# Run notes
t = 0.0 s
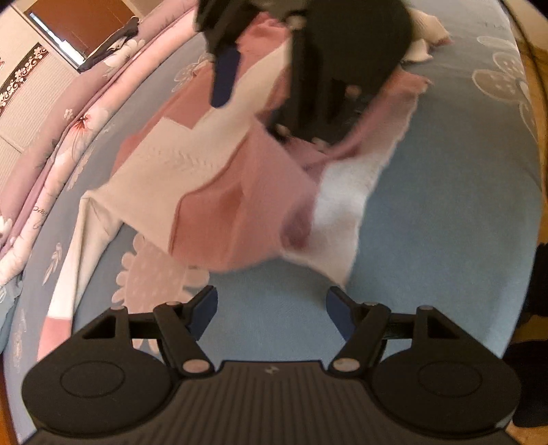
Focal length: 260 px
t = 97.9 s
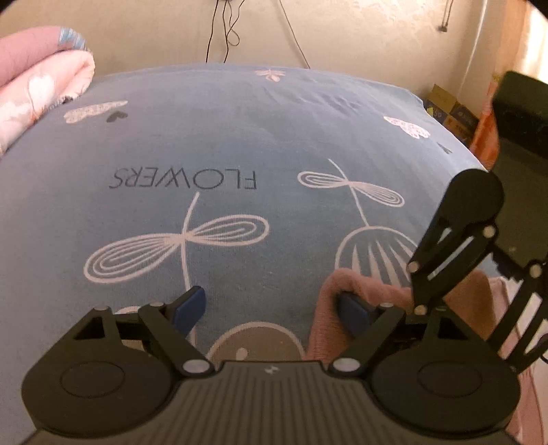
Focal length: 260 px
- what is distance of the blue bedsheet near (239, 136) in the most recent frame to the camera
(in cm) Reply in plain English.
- About 28.3 cm.
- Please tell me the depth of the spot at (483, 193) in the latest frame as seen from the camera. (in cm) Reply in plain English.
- 11.6 cm.
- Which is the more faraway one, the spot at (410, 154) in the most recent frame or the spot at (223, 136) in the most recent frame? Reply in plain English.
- The spot at (410, 154) in the most recent frame is more distant.
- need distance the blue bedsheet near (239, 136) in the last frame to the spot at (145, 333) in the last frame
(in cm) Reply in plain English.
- 24.5 cm or so.
